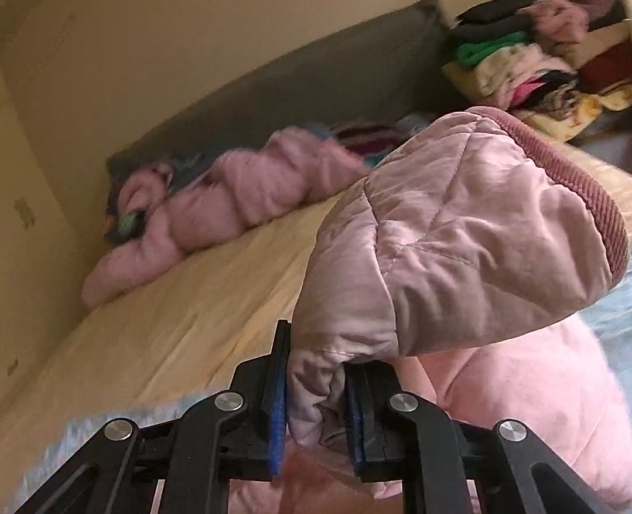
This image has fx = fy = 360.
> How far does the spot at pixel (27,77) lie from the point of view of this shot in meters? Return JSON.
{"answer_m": 1.93}
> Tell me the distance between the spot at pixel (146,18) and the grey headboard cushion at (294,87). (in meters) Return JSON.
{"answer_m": 1.19}
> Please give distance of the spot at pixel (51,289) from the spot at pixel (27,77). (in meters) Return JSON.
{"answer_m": 1.74}
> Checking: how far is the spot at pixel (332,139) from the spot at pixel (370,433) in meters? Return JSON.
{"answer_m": 1.16}
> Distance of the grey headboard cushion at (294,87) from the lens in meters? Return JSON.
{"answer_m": 1.74}
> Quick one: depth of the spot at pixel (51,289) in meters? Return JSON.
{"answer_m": 2.07}
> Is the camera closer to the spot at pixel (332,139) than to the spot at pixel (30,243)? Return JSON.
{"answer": true}
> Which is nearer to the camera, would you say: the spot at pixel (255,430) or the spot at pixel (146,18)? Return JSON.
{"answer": "spot at pixel (255,430)"}
